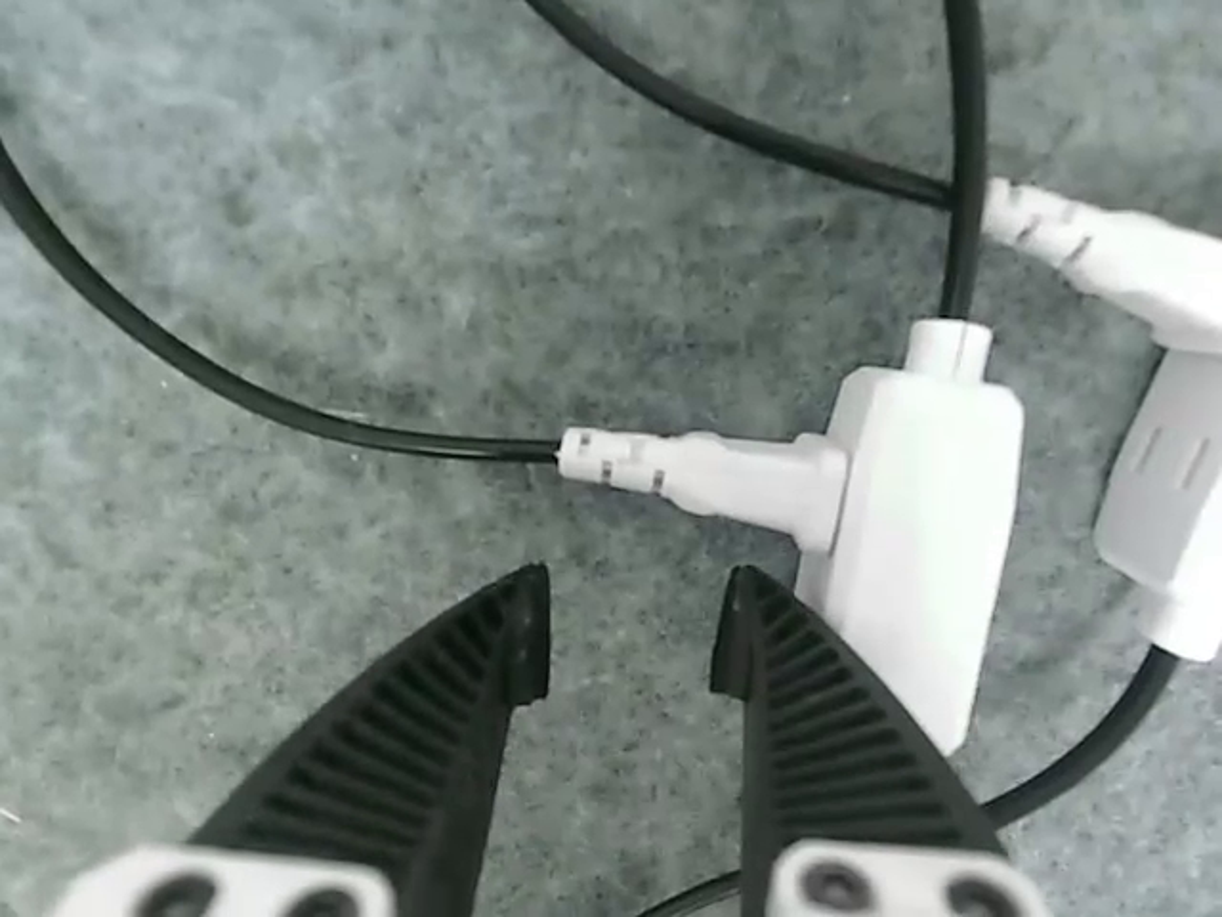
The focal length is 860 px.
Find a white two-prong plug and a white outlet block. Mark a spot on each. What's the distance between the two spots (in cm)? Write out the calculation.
White two-prong plug: at (707, 469), depth ≈ 12.0 cm
White outlet block: at (927, 545), depth ≈ 11.3 cm
Offset in the image plane ≈ 2.9 cm
Depth offset = 12.0 − 11.3 = 0.7 cm
Straight-line distance = √(offset in the image plane² + depth offset²) = √(2.9² + 0.7²) = 3.0 cm
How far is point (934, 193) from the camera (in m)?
0.12
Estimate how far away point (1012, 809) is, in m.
0.13
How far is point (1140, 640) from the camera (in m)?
0.14
